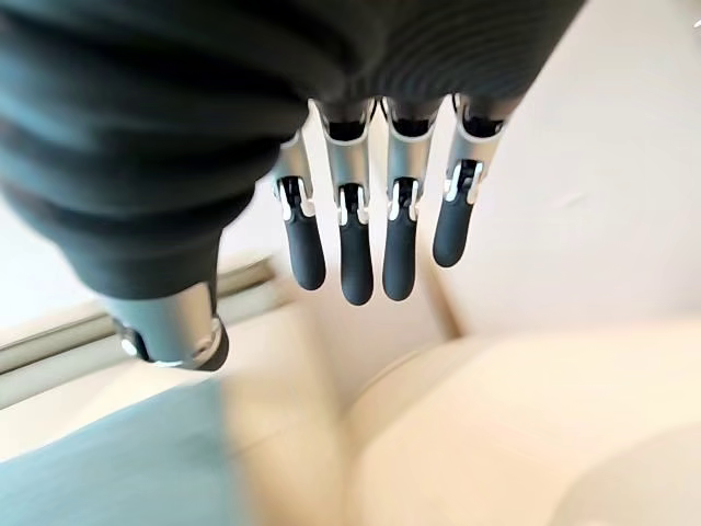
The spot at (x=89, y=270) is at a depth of 0.112 meters.
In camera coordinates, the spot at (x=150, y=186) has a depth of 0.071 meters.
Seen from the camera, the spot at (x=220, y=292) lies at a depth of 0.479 meters.
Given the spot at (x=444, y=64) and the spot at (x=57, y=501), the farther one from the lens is the spot at (x=57, y=501).
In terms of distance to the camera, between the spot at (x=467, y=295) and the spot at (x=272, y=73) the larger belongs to the spot at (x=467, y=295).
